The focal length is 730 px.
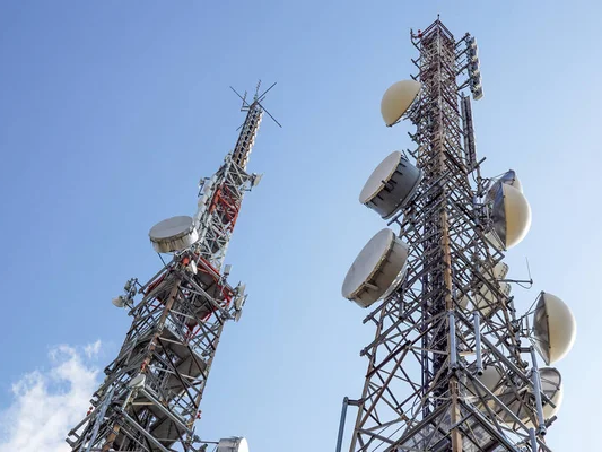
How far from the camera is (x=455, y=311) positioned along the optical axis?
1563cm

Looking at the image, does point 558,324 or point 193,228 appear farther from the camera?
point 193,228

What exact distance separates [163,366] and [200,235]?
24.5ft

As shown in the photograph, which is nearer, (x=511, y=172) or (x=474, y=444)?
(x=474, y=444)

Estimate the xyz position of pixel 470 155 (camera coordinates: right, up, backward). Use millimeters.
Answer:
(5415, 2257, -23228)

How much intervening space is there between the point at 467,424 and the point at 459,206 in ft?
26.8

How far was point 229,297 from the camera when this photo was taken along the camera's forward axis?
3147cm

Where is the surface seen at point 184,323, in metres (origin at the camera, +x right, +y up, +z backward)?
(-4.57, -3.84, -28.80)

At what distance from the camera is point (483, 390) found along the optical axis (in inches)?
550

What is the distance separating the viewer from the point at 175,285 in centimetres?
2923

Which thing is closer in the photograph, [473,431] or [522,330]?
[473,431]

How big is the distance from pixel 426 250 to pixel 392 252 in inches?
75.6

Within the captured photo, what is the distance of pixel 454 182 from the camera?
822 inches

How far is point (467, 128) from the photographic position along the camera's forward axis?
24319 millimetres

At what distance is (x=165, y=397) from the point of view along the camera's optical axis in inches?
1009

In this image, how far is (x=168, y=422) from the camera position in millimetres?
25296

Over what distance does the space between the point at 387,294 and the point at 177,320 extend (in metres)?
12.5

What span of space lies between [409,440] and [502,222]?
7.70 meters

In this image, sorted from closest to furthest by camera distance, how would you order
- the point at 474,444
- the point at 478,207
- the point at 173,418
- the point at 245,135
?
the point at 474,444
the point at 478,207
the point at 173,418
the point at 245,135

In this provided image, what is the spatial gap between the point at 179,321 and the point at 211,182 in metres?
9.95

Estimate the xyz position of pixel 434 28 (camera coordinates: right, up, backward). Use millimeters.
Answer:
(5509, 8149, -30071)

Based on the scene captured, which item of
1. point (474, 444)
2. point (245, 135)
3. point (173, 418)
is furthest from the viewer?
point (245, 135)

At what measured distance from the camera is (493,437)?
12.9 meters
